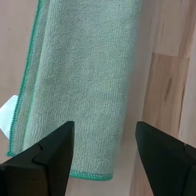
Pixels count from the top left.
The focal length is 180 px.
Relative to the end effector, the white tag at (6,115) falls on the left.
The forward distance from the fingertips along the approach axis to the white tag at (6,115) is 68 mm.
